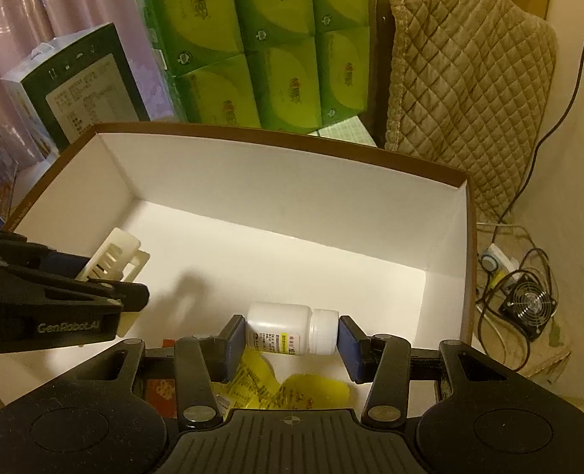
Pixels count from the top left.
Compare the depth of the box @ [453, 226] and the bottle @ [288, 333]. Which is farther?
The box
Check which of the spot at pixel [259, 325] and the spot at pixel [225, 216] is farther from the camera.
The spot at pixel [225, 216]
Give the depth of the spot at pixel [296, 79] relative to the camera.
33.1cm
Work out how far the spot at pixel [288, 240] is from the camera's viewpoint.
29.5cm
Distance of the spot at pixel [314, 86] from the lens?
35.0cm
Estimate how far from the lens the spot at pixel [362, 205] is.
22.7cm
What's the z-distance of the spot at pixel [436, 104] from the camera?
44.5cm
